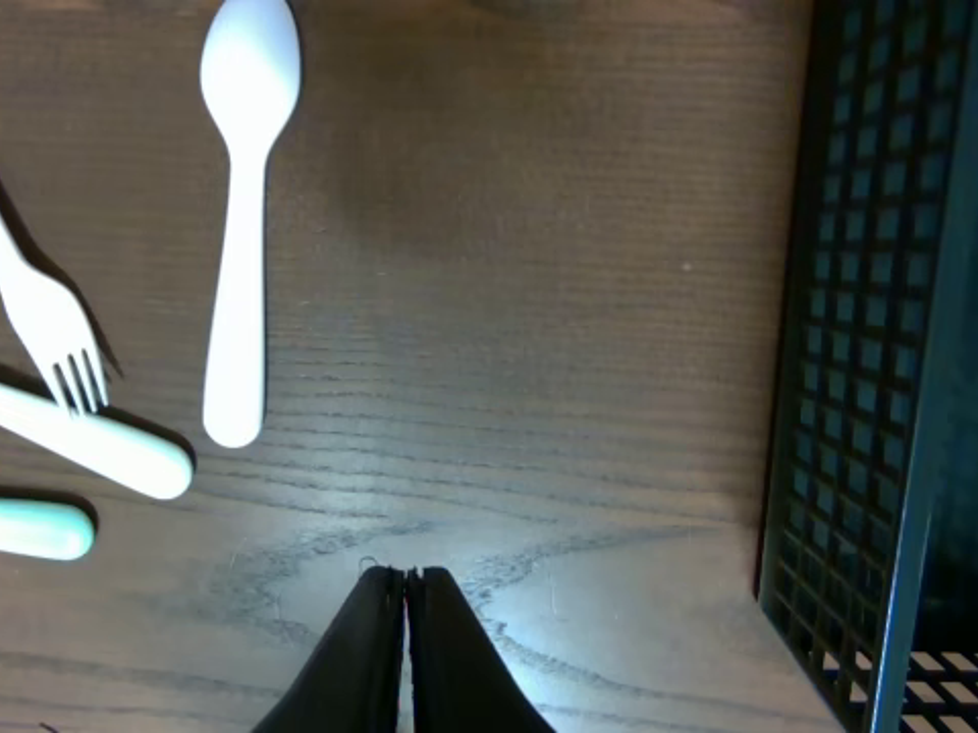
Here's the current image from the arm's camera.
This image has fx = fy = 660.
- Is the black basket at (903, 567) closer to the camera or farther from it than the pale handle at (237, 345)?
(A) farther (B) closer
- (B)
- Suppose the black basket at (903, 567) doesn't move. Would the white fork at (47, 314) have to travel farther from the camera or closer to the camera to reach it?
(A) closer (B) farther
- (A)
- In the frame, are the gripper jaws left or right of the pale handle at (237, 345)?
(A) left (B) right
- (B)
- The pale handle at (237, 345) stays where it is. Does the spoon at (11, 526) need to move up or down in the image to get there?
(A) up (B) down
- (A)
